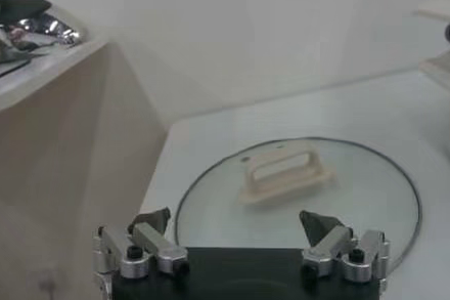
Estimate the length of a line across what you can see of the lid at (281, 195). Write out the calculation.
Actual size ~ 28.3 cm
Opposite edges: (192, 185), (421, 211)
Apparent size = sqrt((421 - 192)**2 + (211 - 185)**2) = 230 px
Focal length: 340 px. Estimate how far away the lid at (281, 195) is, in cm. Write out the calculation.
Depth = focal length * actual size / apparent size = 340 * 28.3 / 230 = 41.8 cm
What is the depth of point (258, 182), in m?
0.39
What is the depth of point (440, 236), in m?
0.32
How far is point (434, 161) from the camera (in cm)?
40.8
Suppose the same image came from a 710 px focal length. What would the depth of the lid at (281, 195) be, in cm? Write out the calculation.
Depth = focal length * actual size / apparent size = 710 * 28.3 / 230 = 87.4 cm
